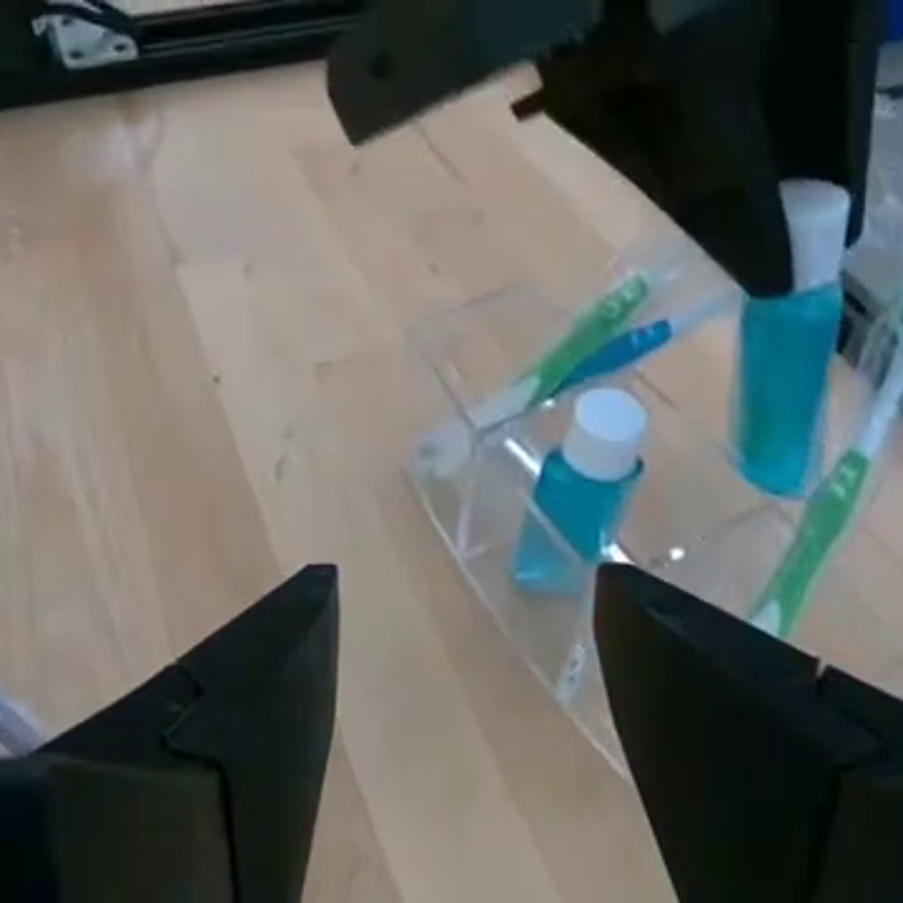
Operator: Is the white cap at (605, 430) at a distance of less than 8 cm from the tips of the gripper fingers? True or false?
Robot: false
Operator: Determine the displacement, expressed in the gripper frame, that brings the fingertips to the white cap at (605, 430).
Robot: right: 5.6 cm, down: 2.5 cm and forward: 14.0 cm
